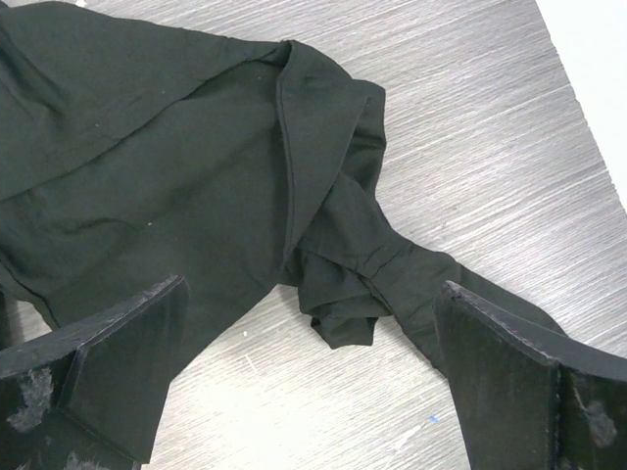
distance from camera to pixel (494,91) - 15.6 inches
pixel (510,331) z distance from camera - 3.8 inches
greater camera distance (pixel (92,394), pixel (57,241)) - pixel (57,241)
